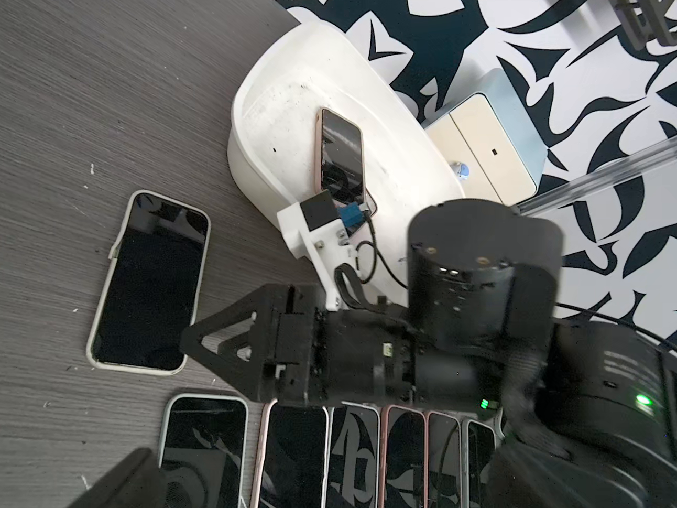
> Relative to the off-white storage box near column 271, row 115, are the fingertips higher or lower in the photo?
In the photo, the fingertips appear lower than the off-white storage box near column 271, row 115.
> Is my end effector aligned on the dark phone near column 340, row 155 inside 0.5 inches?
No
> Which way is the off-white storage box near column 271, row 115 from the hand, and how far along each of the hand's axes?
2.4 inches left, 2.0 inches up and 17.2 inches forward to reach the off-white storage box.
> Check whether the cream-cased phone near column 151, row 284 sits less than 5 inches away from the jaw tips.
No
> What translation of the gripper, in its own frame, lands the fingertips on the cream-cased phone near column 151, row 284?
The hand-frame displacement from the fingertips to the cream-cased phone near column 151, row 284 is 5.9 inches left, 2.6 inches down and 8.5 inches forward.
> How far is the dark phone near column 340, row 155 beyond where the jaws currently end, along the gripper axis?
Looks like 17.3 inches.
